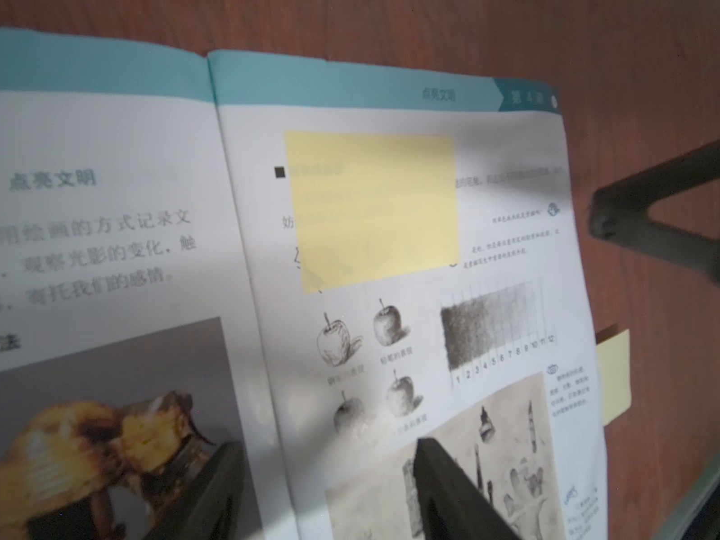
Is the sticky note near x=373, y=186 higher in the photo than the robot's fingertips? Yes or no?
Yes.
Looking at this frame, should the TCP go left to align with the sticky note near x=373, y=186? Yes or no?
No.
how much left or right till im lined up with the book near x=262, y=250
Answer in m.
Left 0.023 m.
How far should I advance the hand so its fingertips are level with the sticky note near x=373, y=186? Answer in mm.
53 mm.
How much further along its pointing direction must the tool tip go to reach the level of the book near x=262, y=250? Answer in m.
0.028 m.
